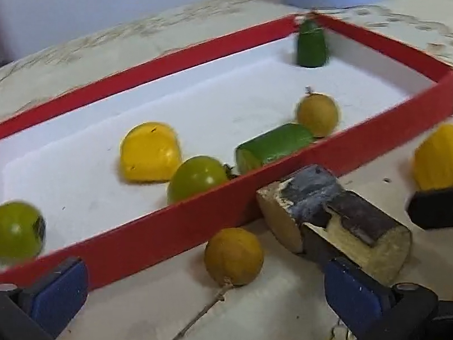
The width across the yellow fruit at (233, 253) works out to 2.6 centimetres.
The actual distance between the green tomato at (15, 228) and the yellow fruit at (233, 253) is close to 11.8 centimetres.
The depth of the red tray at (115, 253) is 18.7 centimetres.
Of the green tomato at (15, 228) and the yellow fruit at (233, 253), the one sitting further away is the green tomato.
